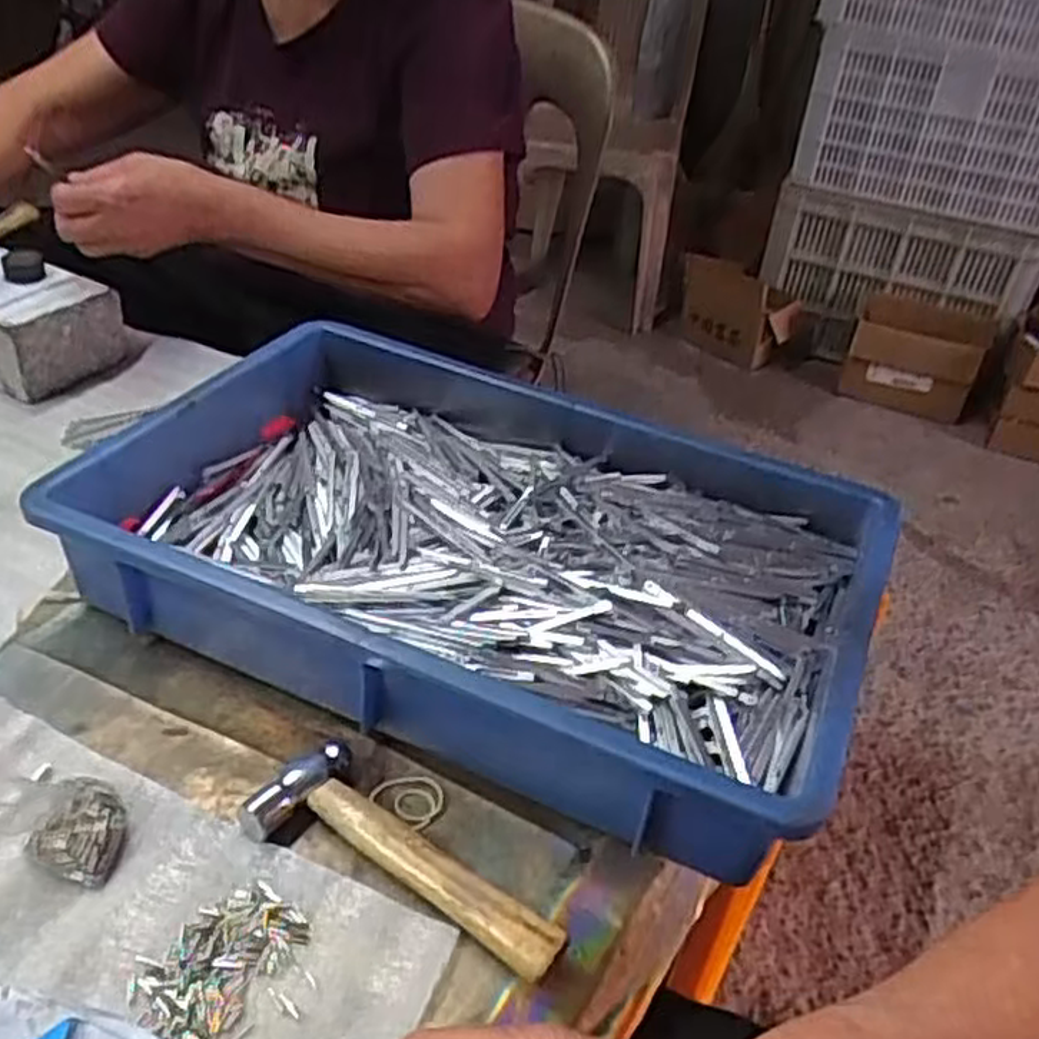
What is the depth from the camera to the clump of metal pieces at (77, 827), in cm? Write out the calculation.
Edges: (108, 784), (58, 879)
Real size across the view ≈ 4.8 cm
Size in pixels = sqrt((108 - 58)^2 + (879 - 784)^2) = 107 px
Focal length ≈ 950 px
Depth = focal length * real size / size in pixels = 950 * 4.8 / 107 = 42.6 cm
